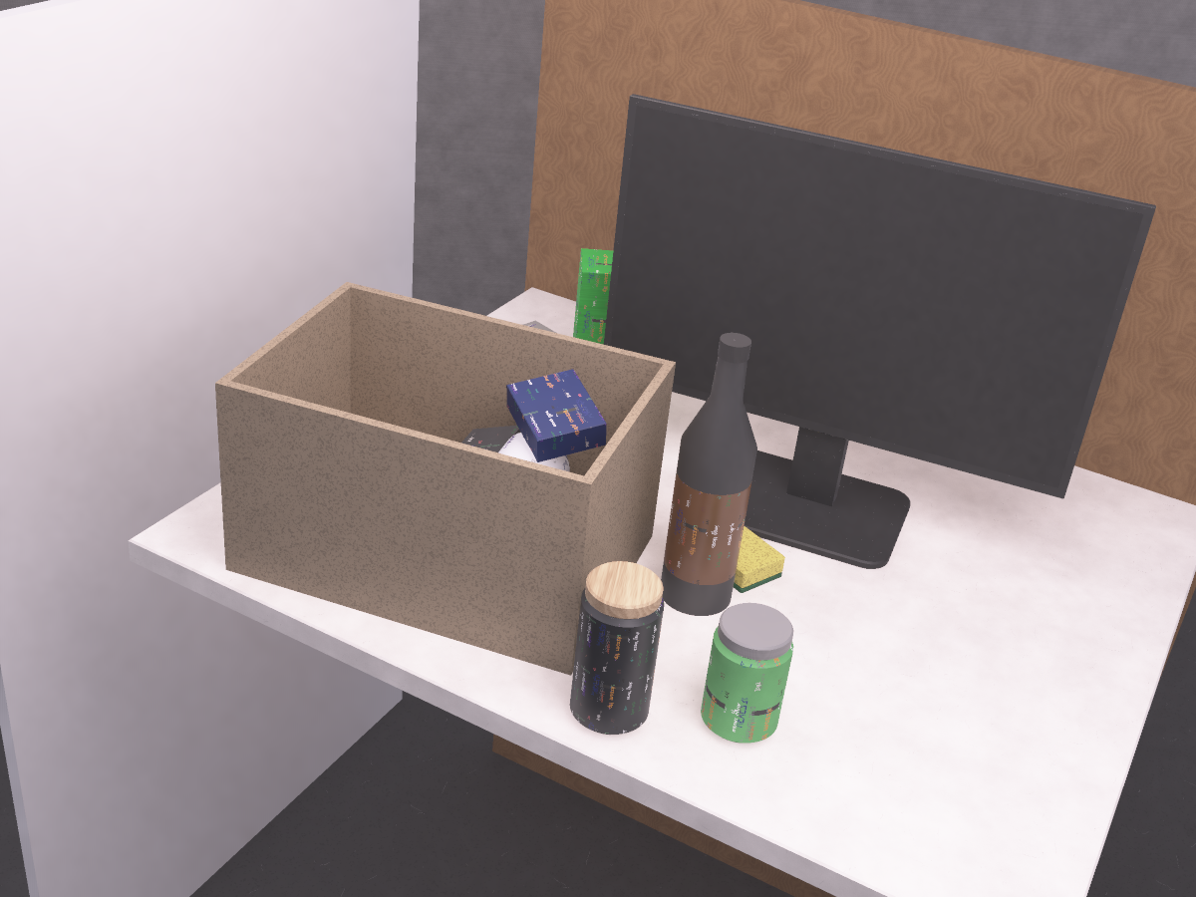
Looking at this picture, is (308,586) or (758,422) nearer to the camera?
(308,586)

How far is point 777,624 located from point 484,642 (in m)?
0.294

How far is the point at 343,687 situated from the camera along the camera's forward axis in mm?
2467

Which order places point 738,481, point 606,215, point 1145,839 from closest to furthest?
point 738,481
point 606,215
point 1145,839

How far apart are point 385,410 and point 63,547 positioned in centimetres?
46.5

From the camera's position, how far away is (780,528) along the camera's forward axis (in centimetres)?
158.8

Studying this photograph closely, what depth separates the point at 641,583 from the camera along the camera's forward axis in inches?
48.86

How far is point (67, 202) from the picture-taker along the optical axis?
61.19 inches

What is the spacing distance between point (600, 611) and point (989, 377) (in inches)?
20.85

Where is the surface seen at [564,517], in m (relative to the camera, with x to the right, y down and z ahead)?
(-0.030, 0.062, 1.269)

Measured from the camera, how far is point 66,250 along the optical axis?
1576 millimetres

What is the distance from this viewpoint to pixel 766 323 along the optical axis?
1.549 m

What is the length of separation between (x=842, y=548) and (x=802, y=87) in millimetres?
593

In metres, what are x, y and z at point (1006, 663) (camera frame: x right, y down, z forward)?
(0.416, 0.219, 1.434)

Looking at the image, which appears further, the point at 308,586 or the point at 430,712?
the point at 430,712

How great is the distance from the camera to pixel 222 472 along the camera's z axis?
138.5 centimetres

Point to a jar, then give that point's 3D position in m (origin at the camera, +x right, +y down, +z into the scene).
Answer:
(747, 673), at (0.133, 0.199, 1.247)

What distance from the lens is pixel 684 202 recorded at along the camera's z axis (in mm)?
1520
